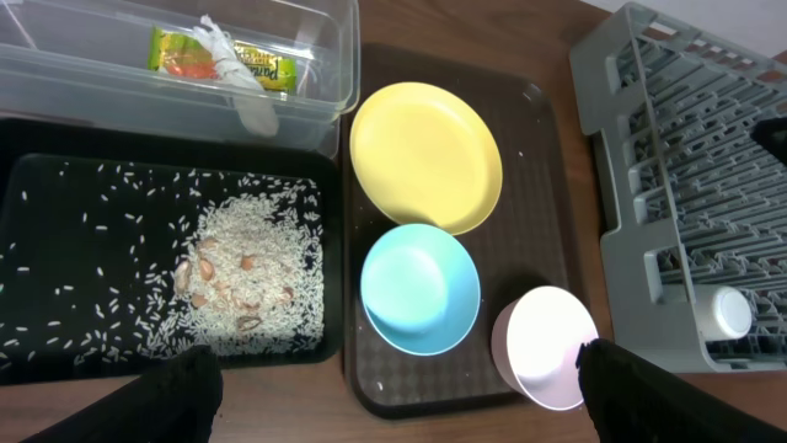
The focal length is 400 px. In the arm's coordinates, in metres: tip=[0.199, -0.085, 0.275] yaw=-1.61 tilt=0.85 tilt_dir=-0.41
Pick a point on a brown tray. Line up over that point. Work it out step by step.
Brown tray: at (520, 246)
Going straight down, the gripper lands at: (267, 355)
Offset right in the image ≈ 0.276 m
Offset up in the image ≈ 0.126 m
Image right, in the arm's axes = (cos(yaw), sin(yaw)) = (cos(-1.61), sin(-1.61)) = (-0.039, -0.999)
Image up, in the arm's axes = (-sin(yaw), cos(yaw)) = (0.999, -0.039)
Move = offset right · image right + offset up · image up = 0.276 · (-0.039, -0.999) + 0.126 · (0.999, -0.039) = (0.115, -0.281) m
Target = tip + move = (0.199, -0.085) + (0.115, -0.281) = (0.314, -0.366) m
Distance to move = √(0.115² + (-0.281)²) = 0.304 m
Lined up before moving (within 0.02 m)? 0.304 ≥ 0.02, so no
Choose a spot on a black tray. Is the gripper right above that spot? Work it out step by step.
Black tray: at (62, 247)
Going straight down, the gripper lands at: (267, 355)
Offset right in the image ≈ -0.163 m
Offset up in the image ≈ 0.079 m
Image right, in the arm's axes = (cos(yaw), sin(yaw)) = (cos(-1.61), sin(-1.61)) = (-0.039, -0.999)
Image up, in the arm's axes = (-sin(yaw), cos(yaw)) = (0.999, -0.039)
Move = offset right · image right + offset up · image up = -0.163 · (-0.039, -0.999) + 0.079 · (0.999, -0.039) = (0.085, 0.160) m
Target = tip + move = (0.199, -0.085) + (0.085, 0.160) = (0.284, 0.075) m
Distance to move = √(0.085² + 0.160²) = 0.181 m
Lined up (within 0.02 m)? 0.181 ≥ 0.02, so no
